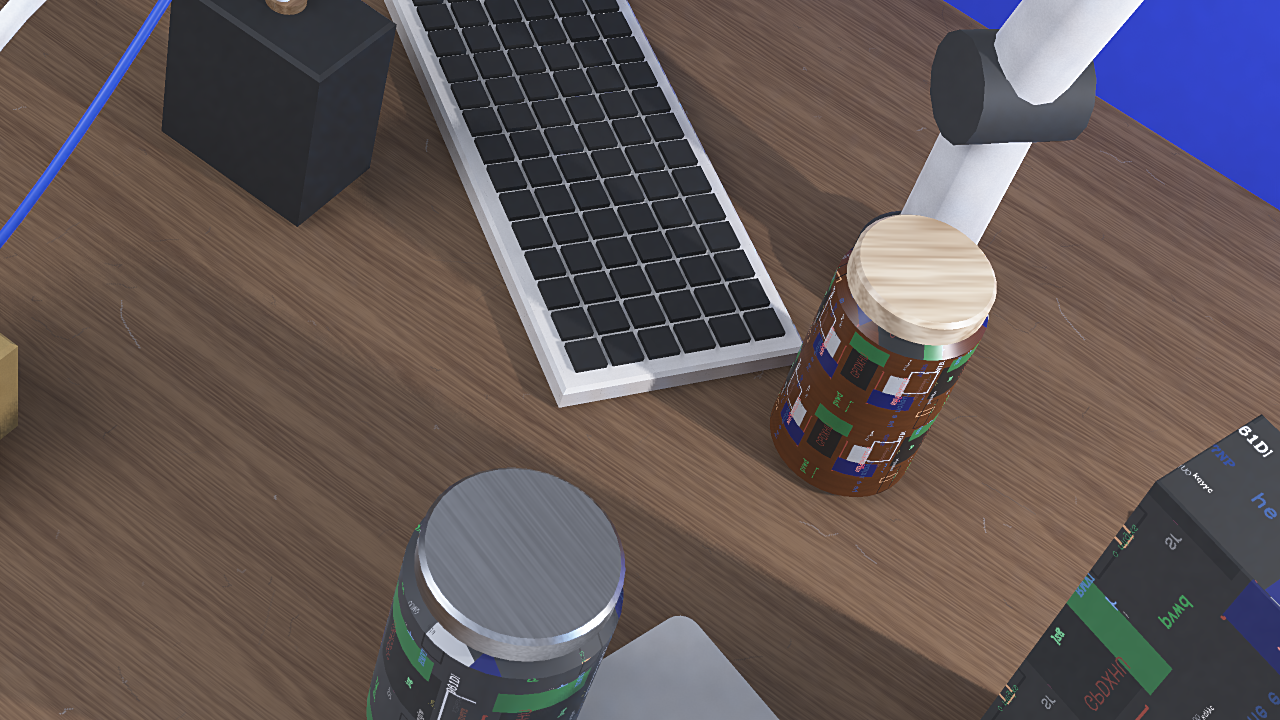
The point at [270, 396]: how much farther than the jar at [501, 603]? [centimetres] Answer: about 19.5 cm
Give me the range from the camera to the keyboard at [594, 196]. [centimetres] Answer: about 105.4 cm
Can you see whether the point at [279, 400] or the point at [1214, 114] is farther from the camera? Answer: the point at [1214, 114]
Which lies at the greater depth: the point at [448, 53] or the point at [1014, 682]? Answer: the point at [448, 53]
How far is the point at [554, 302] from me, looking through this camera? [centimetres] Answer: about 100.5 cm
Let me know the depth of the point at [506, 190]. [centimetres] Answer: about 104.6 cm
